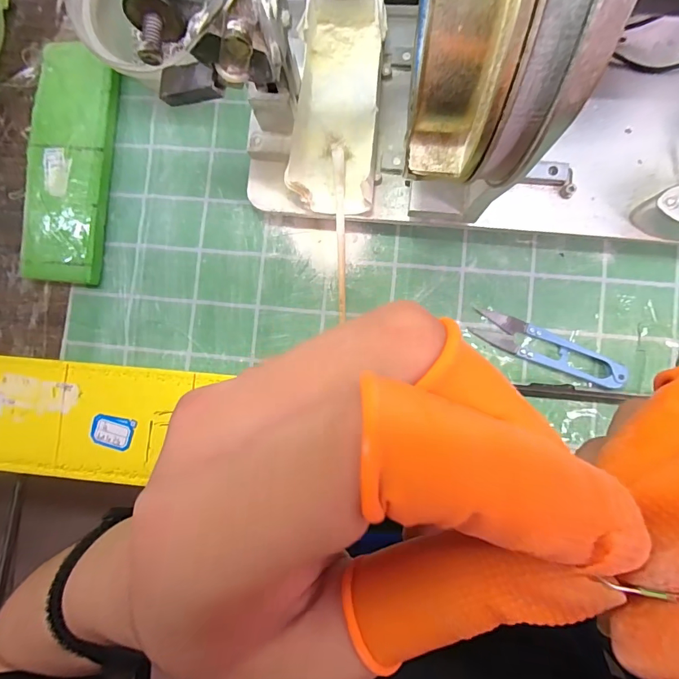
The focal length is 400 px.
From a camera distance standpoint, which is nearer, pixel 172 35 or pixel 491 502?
pixel 491 502

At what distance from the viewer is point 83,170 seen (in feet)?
0.957

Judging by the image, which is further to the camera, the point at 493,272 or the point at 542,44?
the point at 493,272

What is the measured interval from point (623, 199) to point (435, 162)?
185 millimetres

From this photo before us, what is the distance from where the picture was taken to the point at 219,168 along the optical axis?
300 mm

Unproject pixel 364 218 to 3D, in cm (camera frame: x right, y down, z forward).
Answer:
(1.6, -8.1, 26.7)

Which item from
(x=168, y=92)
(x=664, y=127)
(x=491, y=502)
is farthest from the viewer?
(x=664, y=127)

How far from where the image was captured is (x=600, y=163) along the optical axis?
26.0 centimetres

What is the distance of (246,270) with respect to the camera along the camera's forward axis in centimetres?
29.2

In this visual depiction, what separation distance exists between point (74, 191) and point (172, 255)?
8.3 cm

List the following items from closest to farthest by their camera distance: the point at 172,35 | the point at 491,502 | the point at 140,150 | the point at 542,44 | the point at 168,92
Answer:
the point at 491,502 → the point at 542,44 → the point at 172,35 → the point at 168,92 → the point at 140,150

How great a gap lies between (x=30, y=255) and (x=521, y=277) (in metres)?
0.357

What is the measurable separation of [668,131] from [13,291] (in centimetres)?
47.6

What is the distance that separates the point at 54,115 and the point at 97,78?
4.2 centimetres

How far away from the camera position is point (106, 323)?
295 millimetres

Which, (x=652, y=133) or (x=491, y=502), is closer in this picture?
(x=491, y=502)

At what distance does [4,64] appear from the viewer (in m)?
0.315

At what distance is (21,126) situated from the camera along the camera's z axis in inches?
12.41

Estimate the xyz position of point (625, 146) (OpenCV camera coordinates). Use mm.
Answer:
(187, -126, 260)

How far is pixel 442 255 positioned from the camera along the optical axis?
285mm

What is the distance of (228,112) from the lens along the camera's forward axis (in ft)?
0.982

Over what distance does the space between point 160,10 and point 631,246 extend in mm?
307

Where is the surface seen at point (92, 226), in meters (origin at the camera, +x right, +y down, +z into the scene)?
(-0.180, -0.082, 0.291)
